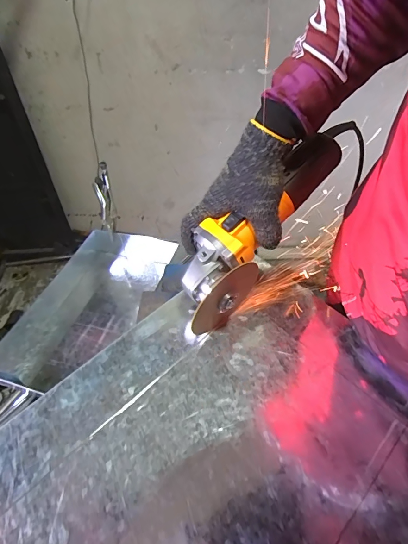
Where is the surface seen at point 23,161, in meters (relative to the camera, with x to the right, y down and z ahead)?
(-0.647, -0.399, 1.246)

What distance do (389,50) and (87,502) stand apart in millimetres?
526

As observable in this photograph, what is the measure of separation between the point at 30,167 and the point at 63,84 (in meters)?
0.32

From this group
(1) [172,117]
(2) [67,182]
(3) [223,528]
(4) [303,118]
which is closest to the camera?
(3) [223,528]

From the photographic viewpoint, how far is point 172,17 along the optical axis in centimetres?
95.5

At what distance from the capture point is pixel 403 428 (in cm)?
36.7

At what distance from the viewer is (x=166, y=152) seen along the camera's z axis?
1335 mm

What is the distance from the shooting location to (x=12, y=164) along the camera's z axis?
1244 millimetres

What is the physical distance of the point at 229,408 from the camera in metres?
0.38

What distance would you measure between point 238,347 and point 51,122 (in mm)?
1196

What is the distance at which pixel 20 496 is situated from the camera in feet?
1.09

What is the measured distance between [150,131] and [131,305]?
768 mm

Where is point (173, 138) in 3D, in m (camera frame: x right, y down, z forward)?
(-0.114, -0.500, 1.285)

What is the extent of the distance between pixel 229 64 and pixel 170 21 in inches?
8.29

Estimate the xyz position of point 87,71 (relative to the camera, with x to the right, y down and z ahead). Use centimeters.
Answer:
(-36.2, -62.6, 106.1)

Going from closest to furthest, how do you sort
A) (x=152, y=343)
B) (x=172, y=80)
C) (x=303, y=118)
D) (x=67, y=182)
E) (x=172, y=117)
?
(x=303, y=118) < (x=152, y=343) < (x=172, y=80) < (x=172, y=117) < (x=67, y=182)

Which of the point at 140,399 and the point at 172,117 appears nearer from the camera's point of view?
the point at 140,399

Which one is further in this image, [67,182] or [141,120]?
[67,182]

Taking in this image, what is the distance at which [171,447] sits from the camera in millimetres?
357

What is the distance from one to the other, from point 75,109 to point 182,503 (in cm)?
125.9

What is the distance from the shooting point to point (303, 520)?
32.3cm

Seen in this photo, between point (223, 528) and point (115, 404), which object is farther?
point (115, 404)

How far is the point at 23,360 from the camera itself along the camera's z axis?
2.266ft
